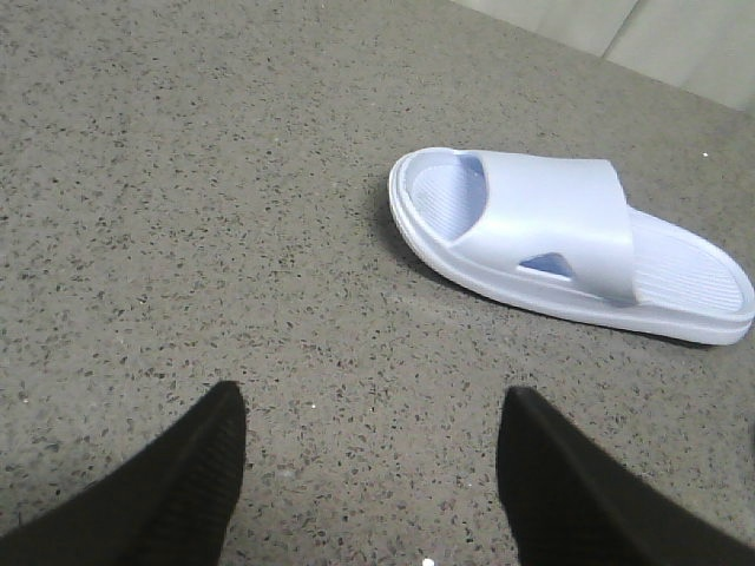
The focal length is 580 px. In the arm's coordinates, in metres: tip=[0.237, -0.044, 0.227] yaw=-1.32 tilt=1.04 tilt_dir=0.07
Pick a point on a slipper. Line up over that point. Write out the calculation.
Slipper: at (540, 235)
Spot straight below the gripper: (258, 549)
Offset right in the image: about 0.115 m
Offset up in the image: about 0.147 m
Image right, in the arm's axes = (cos(yaw), sin(yaw)) = (cos(-1.32), sin(-1.32)) = (0.248, -0.969)
Image up, in the arm's axes = (-sin(yaw), cos(yaw)) = (0.969, 0.248)
Move = offset right * image right + offset up * image up = 0.115 * (0.248, -0.969) + 0.147 * (0.969, 0.248) = (0.171, -0.075) m
New position = tip + move = (0.237, -0.044) + (0.171, -0.075) = (0.408, -0.119) m
Length of the move = sqrt(0.171^2 + (-0.075)^2) = 0.187 m
Lined up before the move (within 0.02 m)? 0.187 >= 0.02, so no
